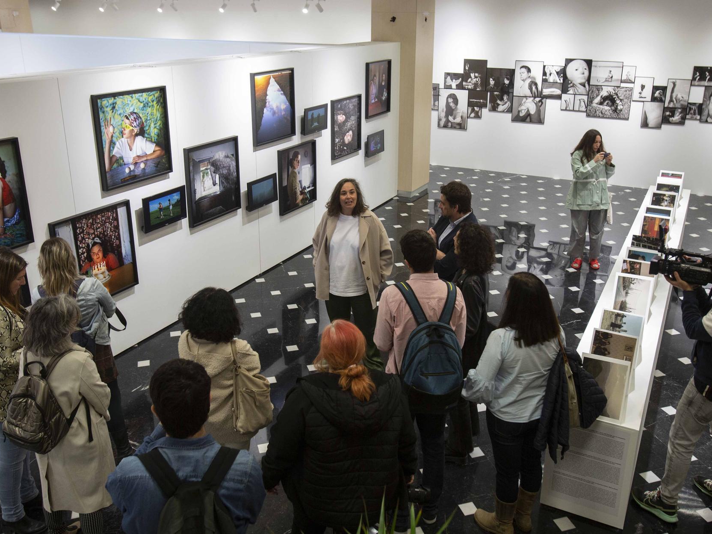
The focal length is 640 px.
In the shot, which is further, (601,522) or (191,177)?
(191,177)

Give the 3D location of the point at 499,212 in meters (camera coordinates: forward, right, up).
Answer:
(11.85, 2.68, 1.02)

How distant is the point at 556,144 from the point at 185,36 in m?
11.0

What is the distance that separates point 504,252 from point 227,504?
7878 mm

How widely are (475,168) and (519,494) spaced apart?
12.1 metres

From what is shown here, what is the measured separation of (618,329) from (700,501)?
1394 millimetres

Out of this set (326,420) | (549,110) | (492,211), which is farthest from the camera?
(549,110)

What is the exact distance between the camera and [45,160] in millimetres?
5735

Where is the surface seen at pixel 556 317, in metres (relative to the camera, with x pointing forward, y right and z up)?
(3.71, 1.17, -0.30)

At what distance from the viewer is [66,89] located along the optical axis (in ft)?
19.2

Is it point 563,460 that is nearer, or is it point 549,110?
point 563,460

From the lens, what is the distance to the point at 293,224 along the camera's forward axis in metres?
9.62

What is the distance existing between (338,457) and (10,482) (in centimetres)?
253

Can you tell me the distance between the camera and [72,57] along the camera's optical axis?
1140cm

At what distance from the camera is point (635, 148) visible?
13.7m

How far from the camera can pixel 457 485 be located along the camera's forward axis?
485 centimetres

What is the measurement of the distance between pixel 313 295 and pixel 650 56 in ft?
30.9

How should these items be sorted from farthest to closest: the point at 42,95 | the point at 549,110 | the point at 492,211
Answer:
the point at 549,110 → the point at 492,211 → the point at 42,95

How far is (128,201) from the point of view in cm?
662

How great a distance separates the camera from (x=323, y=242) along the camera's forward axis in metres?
5.90

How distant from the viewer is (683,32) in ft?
41.7

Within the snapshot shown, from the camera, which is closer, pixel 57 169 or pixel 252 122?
pixel 57 169

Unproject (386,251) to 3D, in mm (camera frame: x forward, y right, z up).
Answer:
(5959, 285, 144)
